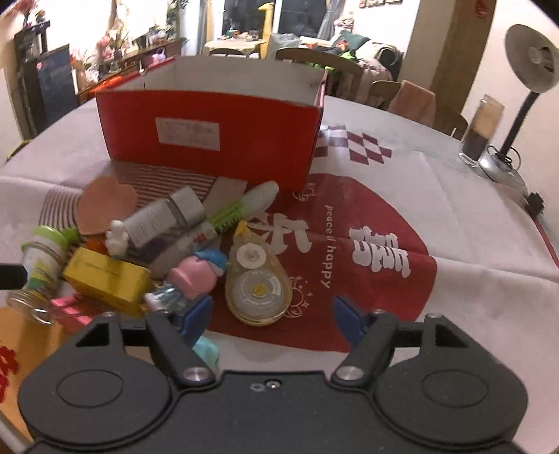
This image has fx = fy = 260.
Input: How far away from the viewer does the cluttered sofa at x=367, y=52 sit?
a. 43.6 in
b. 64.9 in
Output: b
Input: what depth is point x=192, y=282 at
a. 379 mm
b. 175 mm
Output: b
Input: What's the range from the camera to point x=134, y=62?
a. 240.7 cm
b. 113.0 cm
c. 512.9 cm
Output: a
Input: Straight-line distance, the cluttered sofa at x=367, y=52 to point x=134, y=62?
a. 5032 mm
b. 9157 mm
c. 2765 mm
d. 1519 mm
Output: c
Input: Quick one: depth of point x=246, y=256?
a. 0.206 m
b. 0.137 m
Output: a
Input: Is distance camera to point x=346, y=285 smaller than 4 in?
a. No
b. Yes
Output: a
